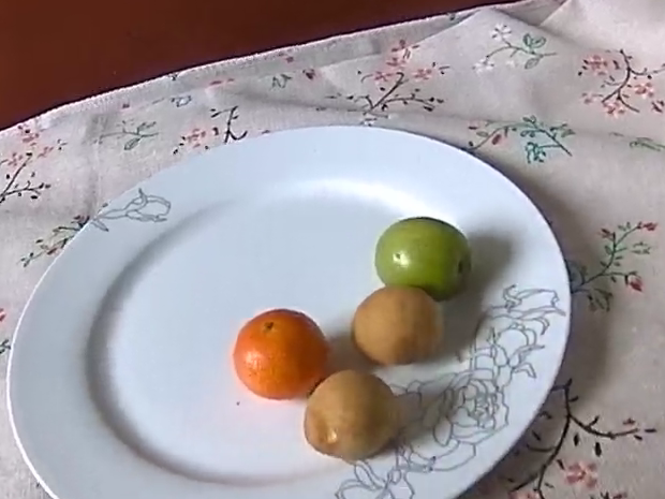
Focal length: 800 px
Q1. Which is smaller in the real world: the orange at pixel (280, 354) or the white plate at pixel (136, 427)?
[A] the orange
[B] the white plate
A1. [A] the orange

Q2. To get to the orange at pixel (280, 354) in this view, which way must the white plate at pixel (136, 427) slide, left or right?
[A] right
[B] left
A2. [A] right

